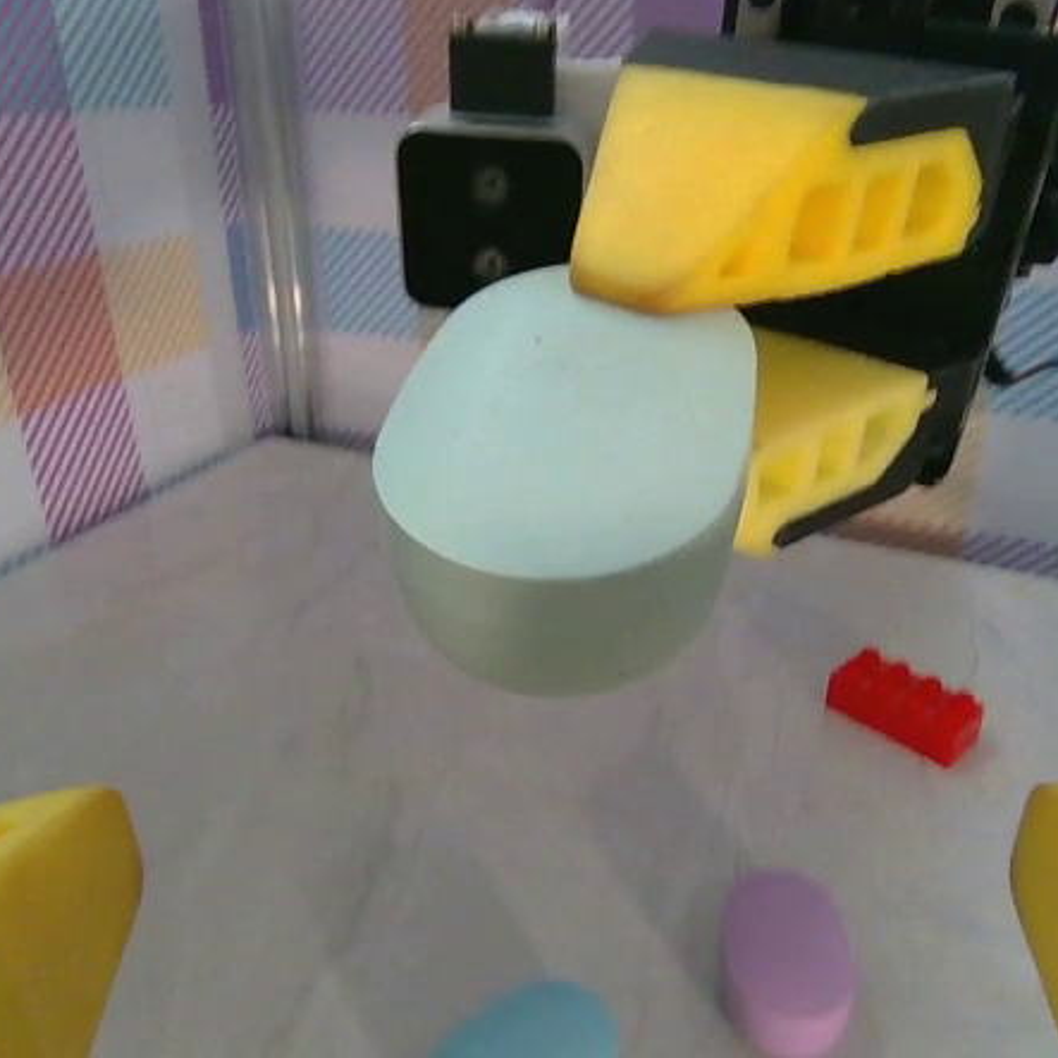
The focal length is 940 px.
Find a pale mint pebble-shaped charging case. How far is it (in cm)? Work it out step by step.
Location: (562, 454)
Opposite edges: (380, 439), (735, 528)
Span in pixels = √((735 − 380)² + (528 − 439)²) = 366 px
True span ≈ 3.9 cm
Distance = focal length × true span ÷ span in pixels = 940 × 3.9 ÷ 366 = 10.0 cm
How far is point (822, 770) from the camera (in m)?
0.416
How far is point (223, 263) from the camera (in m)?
0.745
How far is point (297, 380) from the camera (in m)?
0.813
